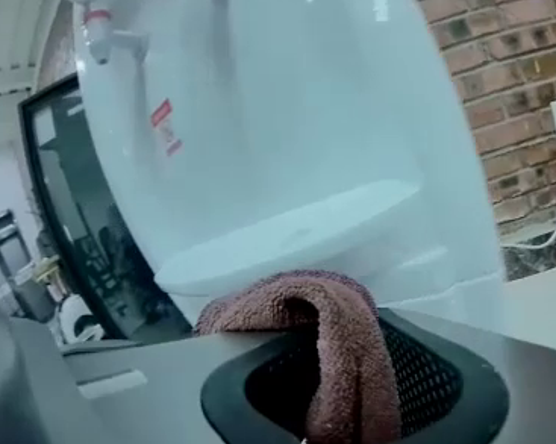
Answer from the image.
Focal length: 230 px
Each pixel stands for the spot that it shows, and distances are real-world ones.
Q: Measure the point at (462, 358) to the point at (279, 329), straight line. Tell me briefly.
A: approx 2.7 in
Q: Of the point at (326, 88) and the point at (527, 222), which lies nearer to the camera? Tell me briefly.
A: The point at (326, 88), it seems.
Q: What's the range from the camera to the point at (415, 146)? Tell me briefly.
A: Close to 3.3 in.
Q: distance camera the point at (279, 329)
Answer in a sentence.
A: The depth is 3.6 in.
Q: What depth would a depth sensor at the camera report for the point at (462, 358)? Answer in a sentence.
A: It's 2.0 in away.
